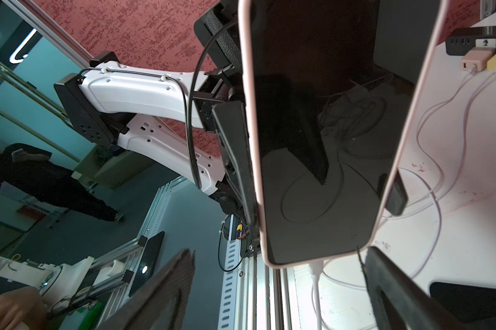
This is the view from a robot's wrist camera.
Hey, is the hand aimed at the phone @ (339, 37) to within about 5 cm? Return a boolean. false
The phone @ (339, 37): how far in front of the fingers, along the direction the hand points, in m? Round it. 0.02 m
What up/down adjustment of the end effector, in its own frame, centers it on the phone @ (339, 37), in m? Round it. up by 0.09 m
